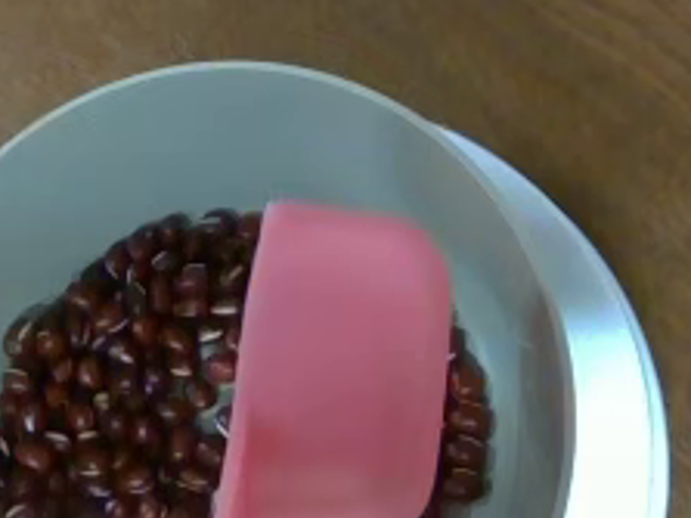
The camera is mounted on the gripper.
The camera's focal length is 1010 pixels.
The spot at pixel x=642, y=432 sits 194 millimeters from the camera.
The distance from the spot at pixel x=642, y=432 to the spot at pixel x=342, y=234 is 91 millimeters.
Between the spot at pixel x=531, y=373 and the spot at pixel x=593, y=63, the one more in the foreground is the spot at pixel x=531, y=373.
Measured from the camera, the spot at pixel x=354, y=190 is 196 millimeters away.
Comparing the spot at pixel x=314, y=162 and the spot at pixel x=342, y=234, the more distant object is the spot at pixel x=314, y=162.
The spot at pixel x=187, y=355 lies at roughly 200 millimeters from the camera.
